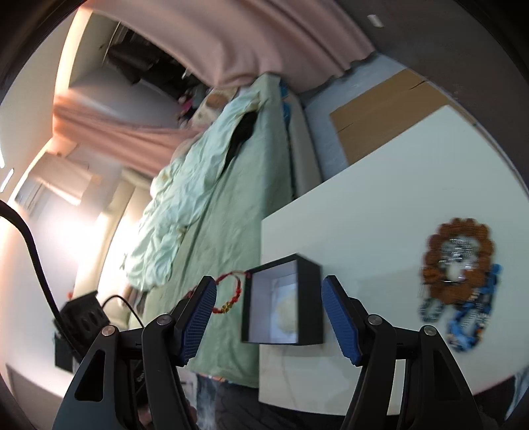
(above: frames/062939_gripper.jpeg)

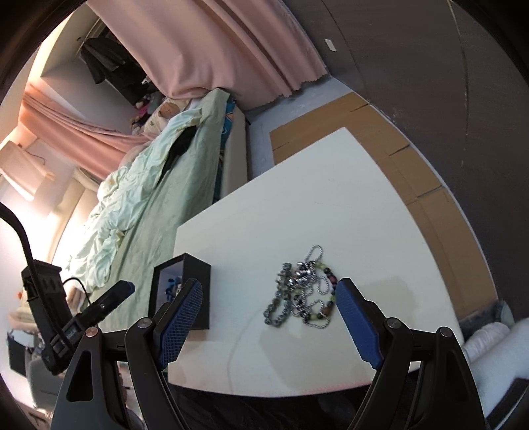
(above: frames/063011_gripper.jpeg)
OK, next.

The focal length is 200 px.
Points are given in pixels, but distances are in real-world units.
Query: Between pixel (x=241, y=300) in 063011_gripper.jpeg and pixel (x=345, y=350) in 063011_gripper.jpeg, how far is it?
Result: 16 cm.
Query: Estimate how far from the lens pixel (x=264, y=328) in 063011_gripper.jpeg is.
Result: 23 cm.
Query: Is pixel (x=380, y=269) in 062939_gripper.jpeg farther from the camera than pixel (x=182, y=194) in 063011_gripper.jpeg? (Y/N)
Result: N.
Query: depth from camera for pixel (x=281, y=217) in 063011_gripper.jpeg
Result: 30 cm.
